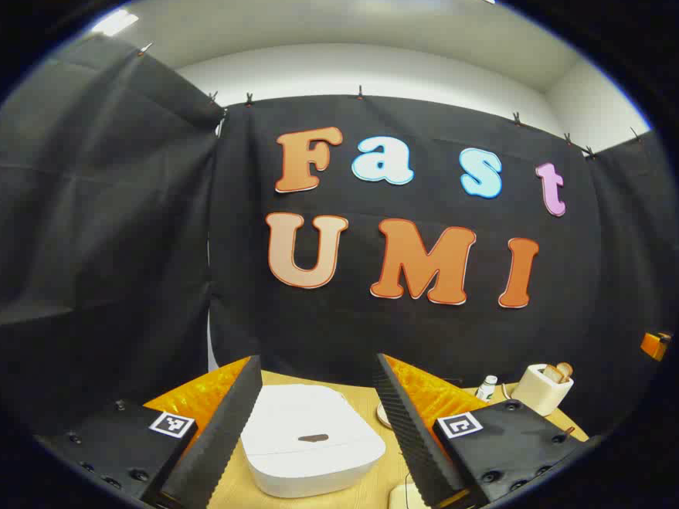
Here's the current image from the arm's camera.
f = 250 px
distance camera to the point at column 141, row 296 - 59.9 cm
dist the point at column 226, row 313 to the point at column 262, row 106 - 111.5 cm
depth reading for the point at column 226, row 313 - 92.4 cm
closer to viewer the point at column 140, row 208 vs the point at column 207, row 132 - the point at column 140, row 208
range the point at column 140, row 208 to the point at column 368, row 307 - 85.8 cm
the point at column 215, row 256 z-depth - 93.0 cm
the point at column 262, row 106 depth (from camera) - 96.6 cm
